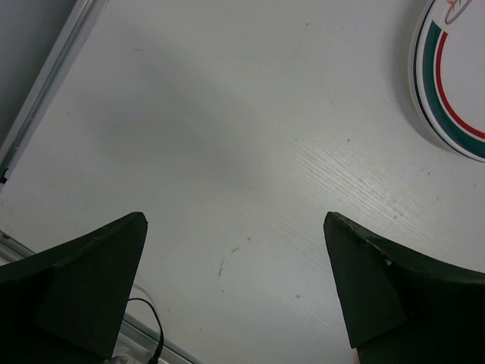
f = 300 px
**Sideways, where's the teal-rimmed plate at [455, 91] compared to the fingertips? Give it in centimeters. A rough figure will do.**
right 21 centimeters

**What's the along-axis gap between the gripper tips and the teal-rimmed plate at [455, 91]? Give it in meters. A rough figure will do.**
0.17 meters

